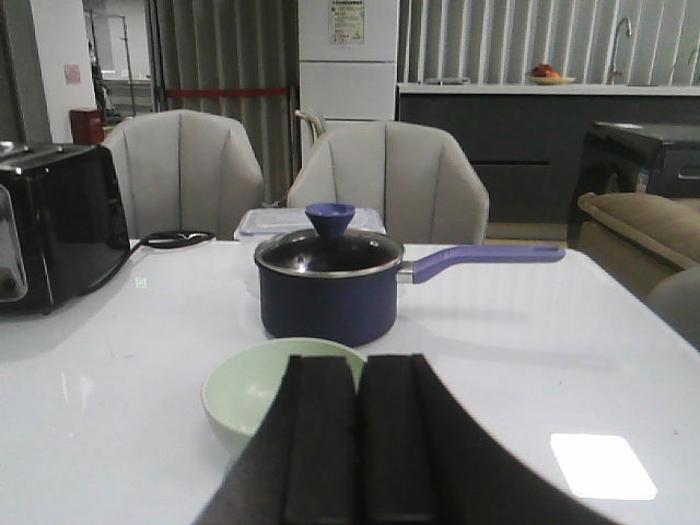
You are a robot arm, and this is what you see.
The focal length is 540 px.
### Distance between the spot at pixel <373, 158> and the spot at pixel <211, 224> please
a. 37 centimeters
b. 80 centimeters
c. 54 centimeters
d. 25 centimeters
c

### Work out how far the spot at pixel <688, 429> is from the camera's viewpoint.
a. 27 centimeters
b. 47 centimeters
b

### Give me the range from the camera to the spot at pixel <78, 501>.
a. 26 centimeters
b. 39 centimeters
c. 17 centimeters
d. 58 centimeters
b

### Checking: how far is the spot at pixel <211, 224> from my camera right now?
a. 160 centimeters
b. 91 centimeters
c. 282 centimeters
d. 498 centimeters
a

### What's the camera depth reading for the spot at pixel <373, 158>?
a. 138 centimeters
b. 94 centimeters
a

### The spot at pixel <108, 208> — depth?
a. 139 centimeters
b. 80 centimeters
b

